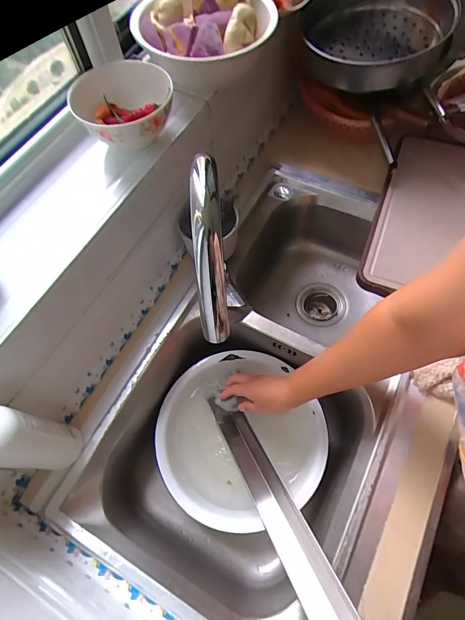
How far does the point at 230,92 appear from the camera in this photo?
1.906 feet

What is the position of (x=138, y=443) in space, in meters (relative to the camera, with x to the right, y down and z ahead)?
(-0.165, 0.234, 0.626)

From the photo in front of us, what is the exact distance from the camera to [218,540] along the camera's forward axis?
615mm

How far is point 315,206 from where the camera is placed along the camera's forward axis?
2.436ft

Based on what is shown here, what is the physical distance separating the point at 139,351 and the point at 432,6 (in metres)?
0.782

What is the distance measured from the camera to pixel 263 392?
0.579 metres

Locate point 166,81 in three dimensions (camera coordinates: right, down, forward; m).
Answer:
(-0.099, -0.344, 0.536)

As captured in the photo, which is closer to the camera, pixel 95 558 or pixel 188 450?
pixel 95 558

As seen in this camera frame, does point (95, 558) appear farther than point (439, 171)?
No

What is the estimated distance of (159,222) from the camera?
0.602 m

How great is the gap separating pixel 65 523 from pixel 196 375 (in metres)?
0.297

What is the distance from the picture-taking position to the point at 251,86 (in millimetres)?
596

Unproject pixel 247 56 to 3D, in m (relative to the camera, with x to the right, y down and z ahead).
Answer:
(0.021, -0.364, 0.511)

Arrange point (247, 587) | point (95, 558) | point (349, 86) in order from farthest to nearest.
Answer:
1. point (349, 86)
2. point (247, 587)
3. point (95, 558)

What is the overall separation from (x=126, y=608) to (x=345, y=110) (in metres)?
0.881

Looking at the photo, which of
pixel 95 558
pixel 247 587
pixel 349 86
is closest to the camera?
pixel 95 558

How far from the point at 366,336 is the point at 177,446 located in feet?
1.339

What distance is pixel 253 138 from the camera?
0.779 meters

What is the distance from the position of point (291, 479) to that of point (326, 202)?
52.7 centimetres

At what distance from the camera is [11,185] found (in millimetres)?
513

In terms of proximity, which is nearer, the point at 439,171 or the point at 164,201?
the point at 164,201

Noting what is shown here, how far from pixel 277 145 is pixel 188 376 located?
52.2cm

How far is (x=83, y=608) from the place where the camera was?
432mm
